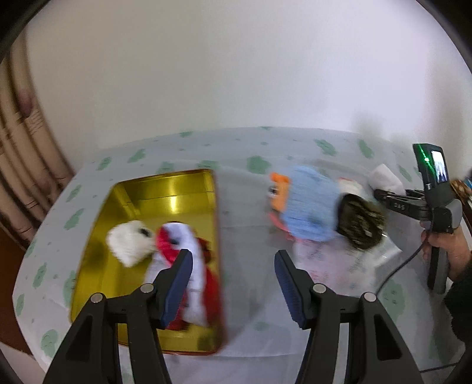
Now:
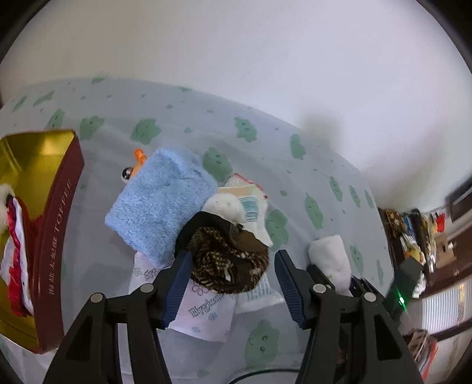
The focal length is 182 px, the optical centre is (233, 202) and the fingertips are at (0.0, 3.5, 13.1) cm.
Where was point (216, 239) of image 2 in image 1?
[359, 208]
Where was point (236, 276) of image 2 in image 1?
[371, 231]
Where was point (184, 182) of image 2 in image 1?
[322, 182]
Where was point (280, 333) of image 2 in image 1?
[403, 288]
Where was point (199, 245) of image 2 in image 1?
[350, 215]
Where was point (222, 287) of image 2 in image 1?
[366, 243]
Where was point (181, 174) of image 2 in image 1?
[319, 179]
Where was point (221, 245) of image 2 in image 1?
[362, 211]
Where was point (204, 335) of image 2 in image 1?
[360, 288]
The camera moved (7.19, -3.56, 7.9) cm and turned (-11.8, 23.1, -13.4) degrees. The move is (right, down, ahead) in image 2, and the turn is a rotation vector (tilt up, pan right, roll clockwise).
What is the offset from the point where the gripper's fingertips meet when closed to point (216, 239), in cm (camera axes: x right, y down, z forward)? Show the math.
Same point in image 1: (359, 208)
Lens distortion: too large to triangulate
Depth by eye ≈ 12.5 cm
Right of the camera = (x - centre x) · depth / focal length = (216 - 233) · 12.5 / 182 = -1.2 cm
Down from the camera = (y - centre y) · depth / focal length = (239 - 202) · 12.5 / 182 = 2.5 cm
Offset = (right, down, depth) - fingertips = (-1.2, 2.5, 12.5) - (0.0, 3.5, 13.1) = (-1.2, -1.0, -0.6) cm
Between the fingers? yes
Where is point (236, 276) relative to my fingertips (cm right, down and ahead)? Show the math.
Same point in image 1: (371, 231)
Lens distortion: too large to triangulate
Depth by eye ≈ 13.1 cm
Right of the camera ≈ 0.2 cm
Down from the camera ≈ 5.7 cm
Offset = (right, down, depth) - fingertips = (0.2, 5.7, 13.1) - (0.0, 3.5, 13.1) = (0.2, 2.2, 0.0) cm
Between the fingers? no
